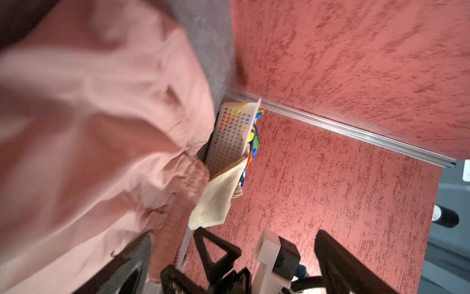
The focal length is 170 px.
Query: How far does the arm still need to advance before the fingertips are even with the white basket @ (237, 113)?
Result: 376mm.
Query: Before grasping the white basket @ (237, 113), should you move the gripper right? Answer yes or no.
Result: Yes.
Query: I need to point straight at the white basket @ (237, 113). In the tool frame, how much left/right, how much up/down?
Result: Right: 17mm and down: 41mm.
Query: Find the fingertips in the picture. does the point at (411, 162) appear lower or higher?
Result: Higher.
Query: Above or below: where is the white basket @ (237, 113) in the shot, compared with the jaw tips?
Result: Above.
